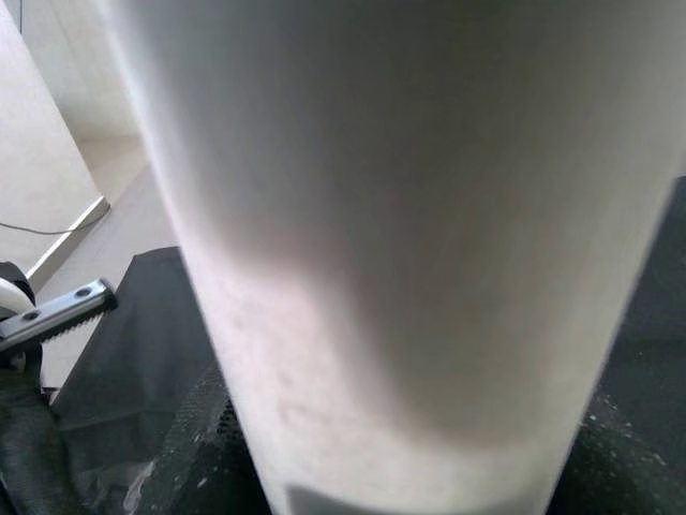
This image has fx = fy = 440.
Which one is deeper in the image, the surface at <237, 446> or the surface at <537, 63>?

the surface at <237, 446>

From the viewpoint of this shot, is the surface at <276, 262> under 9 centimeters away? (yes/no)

yes

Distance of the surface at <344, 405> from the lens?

5.6 centimeters

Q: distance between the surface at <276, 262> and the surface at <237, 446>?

3.3 centimeters

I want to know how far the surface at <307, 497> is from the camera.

6.4 centimeters

